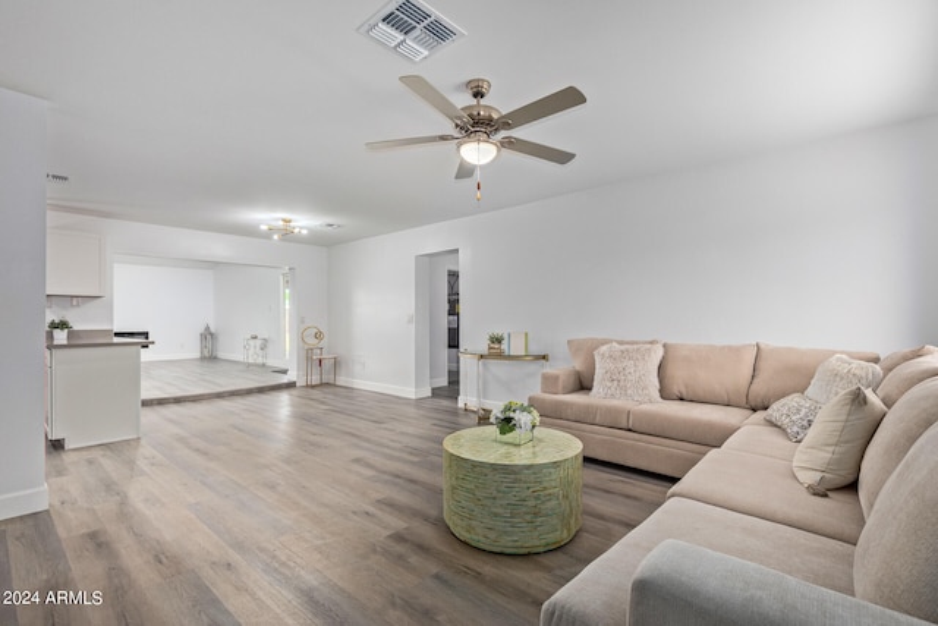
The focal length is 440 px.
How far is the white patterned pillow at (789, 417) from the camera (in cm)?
268.5
